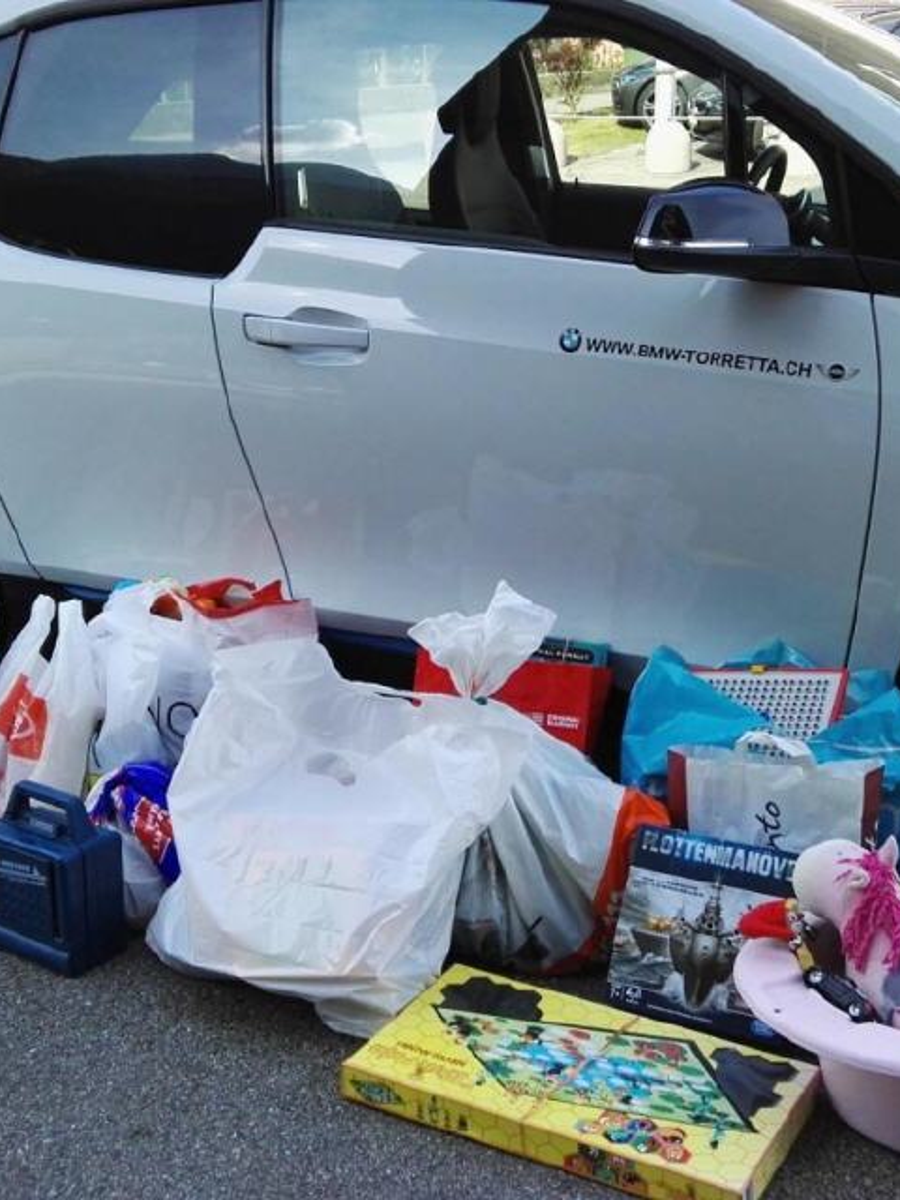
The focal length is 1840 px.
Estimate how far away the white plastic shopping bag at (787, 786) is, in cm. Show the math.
Edge pixels: (668, 771), (878, 811)
Real size ≈ 37.8 cm
Apparent size = √((878 − 668)² + (811 − 771)²) = 214 px
Depth = focal length × real size ÷ apparent size = 1840 × 37.8 ÷ 214 = 325.0 cm
